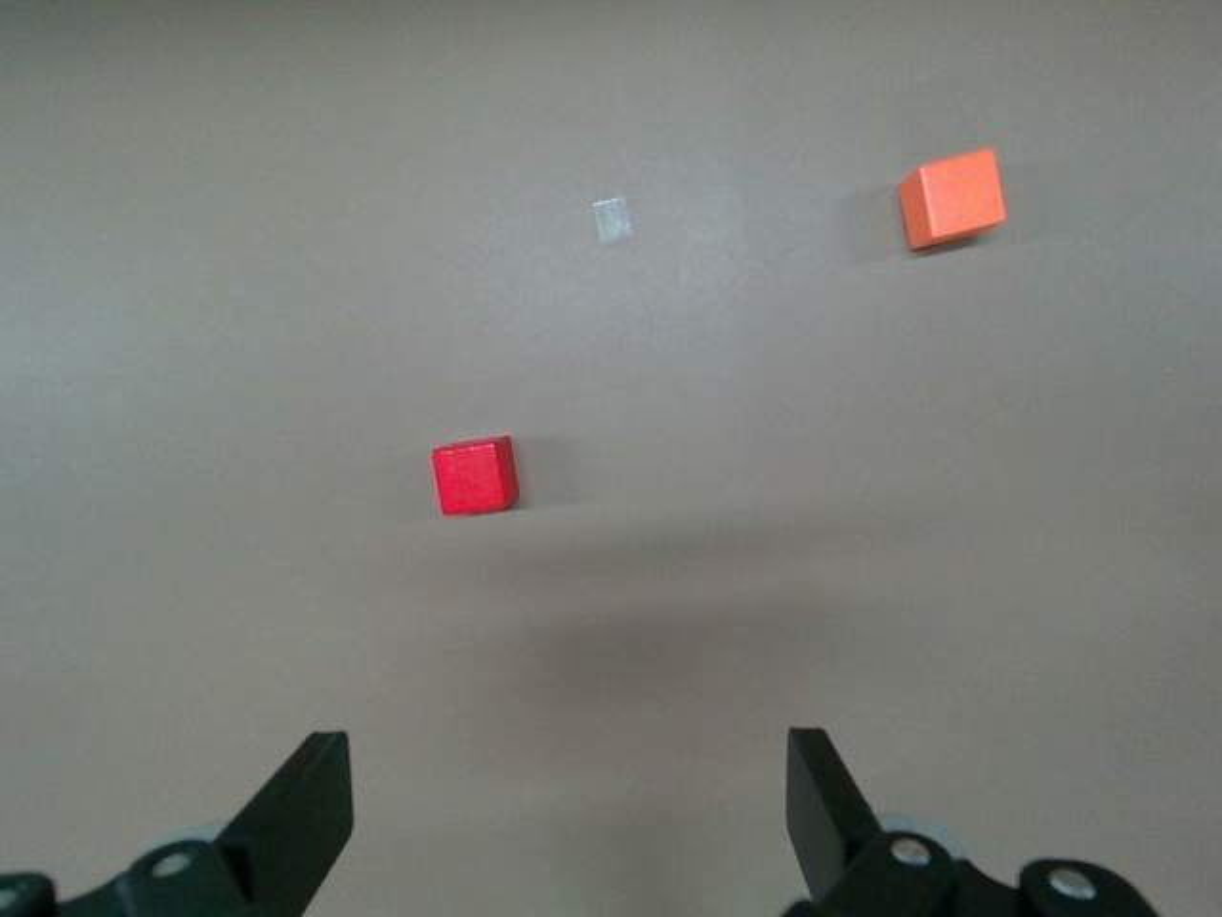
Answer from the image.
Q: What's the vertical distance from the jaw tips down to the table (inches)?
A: 16.1 inches.
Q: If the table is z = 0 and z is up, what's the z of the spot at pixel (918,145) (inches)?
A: 0.0 inches.
